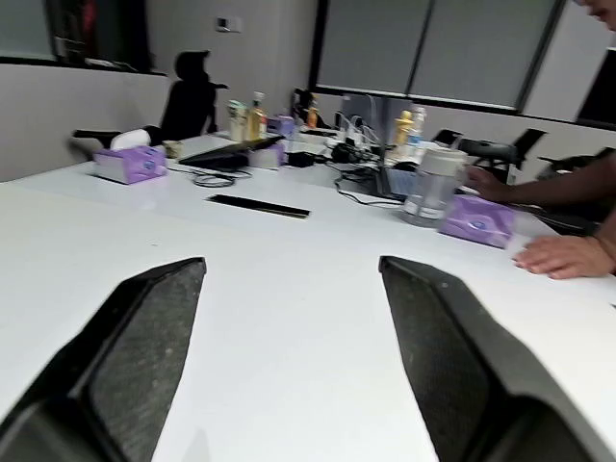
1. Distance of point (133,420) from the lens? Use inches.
Its depth is about 2.4in.
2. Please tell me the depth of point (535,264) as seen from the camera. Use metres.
It's 0.508m away.
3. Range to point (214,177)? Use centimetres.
Around 74.8cm.
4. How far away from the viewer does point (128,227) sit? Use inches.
About 18.4in.
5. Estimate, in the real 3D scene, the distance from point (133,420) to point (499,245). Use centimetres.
Around 65.7cm.
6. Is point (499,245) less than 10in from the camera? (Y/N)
N
